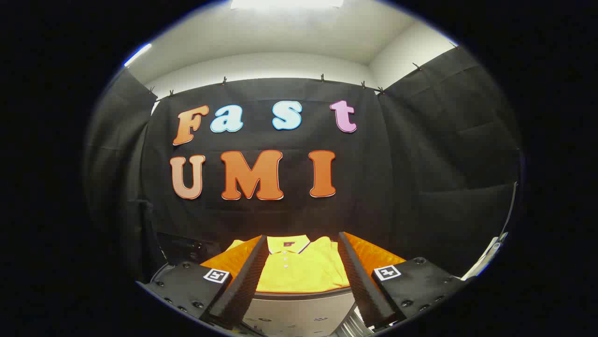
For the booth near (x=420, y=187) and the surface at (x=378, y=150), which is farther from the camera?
surface at (x=378, y=150)

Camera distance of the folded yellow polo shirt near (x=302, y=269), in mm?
340

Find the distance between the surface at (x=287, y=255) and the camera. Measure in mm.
422

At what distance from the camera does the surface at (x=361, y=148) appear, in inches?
42.1

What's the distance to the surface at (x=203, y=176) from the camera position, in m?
0.831

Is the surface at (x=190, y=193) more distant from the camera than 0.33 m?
yes

